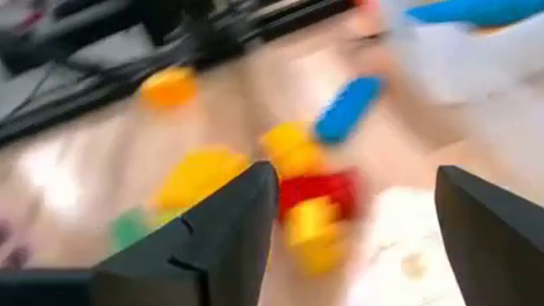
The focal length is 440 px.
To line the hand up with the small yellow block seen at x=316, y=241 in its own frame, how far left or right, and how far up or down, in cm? It's 1.0 centimetres to the left and 11.2 centimetres down.
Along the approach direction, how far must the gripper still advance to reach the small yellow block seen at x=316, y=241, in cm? I'd say 12.2 centimetres.
